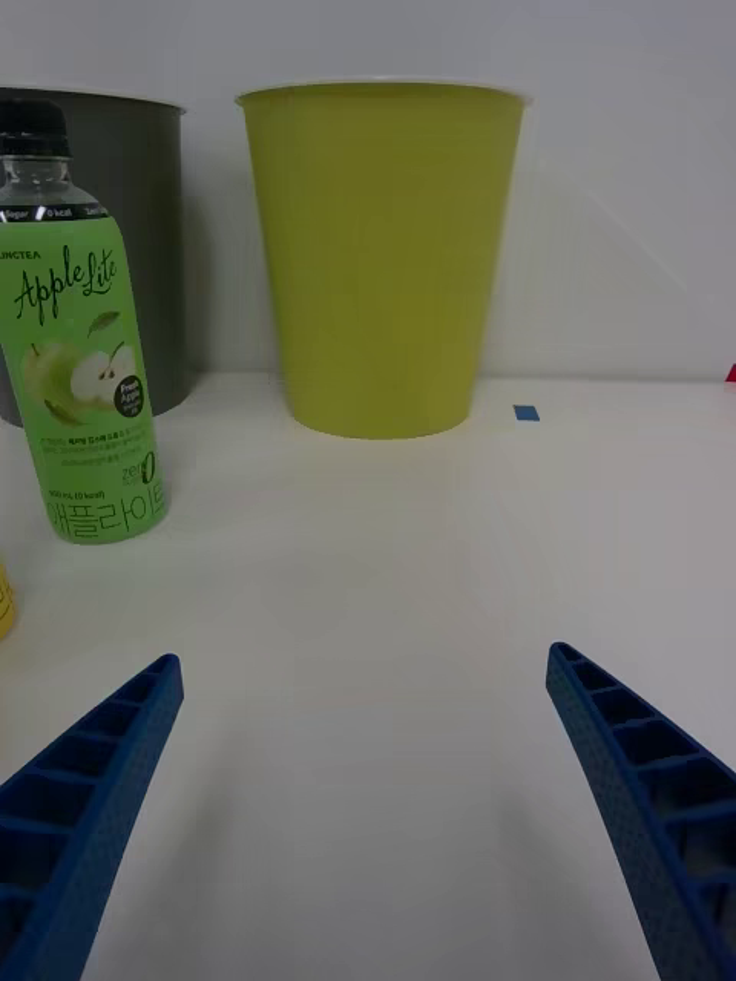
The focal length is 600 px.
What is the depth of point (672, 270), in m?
0.550
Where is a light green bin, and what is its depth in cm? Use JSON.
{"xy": [385, 253], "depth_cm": 39.0}
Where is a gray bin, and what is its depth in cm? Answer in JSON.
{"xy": [146, 247], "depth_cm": 44.4}
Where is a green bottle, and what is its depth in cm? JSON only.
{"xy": [85, 330], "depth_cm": 27.5}
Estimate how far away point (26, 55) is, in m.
0.488
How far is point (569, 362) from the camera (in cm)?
59.8
